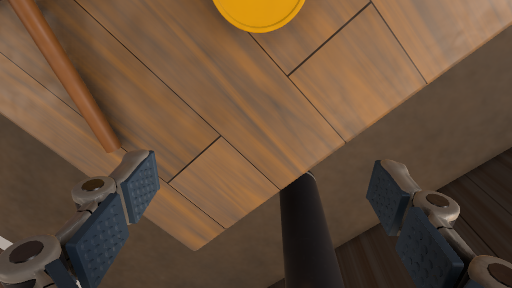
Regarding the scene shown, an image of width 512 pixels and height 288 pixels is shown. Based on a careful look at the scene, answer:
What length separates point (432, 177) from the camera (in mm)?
1340

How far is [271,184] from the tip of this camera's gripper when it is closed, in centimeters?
35.1

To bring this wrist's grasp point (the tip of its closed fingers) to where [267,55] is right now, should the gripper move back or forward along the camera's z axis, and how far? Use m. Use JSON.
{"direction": "forward", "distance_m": 0.247}

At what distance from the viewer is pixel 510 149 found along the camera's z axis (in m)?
1.247

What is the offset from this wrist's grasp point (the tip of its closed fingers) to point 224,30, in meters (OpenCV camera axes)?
(-0.046, -0.168, 0.234)

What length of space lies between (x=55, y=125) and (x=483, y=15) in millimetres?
639

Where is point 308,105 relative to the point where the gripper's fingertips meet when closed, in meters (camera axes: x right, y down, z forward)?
(0.076, -0.073, 0.278)

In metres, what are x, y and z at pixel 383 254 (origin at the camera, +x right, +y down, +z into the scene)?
(0.619, 0.536, 1.338)

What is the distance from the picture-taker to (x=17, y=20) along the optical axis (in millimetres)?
377

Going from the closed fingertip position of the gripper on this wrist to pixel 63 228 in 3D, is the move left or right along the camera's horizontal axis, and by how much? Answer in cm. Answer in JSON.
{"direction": "left", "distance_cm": 6.6}

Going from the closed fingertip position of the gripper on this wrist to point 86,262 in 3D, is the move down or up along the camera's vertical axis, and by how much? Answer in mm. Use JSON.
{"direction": "down", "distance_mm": 23}

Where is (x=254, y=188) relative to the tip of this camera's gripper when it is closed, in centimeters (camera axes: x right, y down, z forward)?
(-0.6, 6.4, 35.1)

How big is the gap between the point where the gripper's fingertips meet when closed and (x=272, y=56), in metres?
0.284

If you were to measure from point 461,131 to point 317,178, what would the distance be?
2.181ft

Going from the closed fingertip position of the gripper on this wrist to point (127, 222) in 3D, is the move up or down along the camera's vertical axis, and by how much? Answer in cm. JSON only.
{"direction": "down", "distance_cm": 1.9}

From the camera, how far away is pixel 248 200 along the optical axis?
50.3cm

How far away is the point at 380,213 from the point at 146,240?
171.6cm

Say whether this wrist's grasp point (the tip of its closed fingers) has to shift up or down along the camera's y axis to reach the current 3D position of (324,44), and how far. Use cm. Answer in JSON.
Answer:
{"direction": "up", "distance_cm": 15.1}

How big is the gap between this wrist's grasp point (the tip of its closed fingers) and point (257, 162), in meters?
0.327

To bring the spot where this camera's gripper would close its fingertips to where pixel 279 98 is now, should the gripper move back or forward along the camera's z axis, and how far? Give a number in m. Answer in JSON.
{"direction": "forward", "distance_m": 0.274}
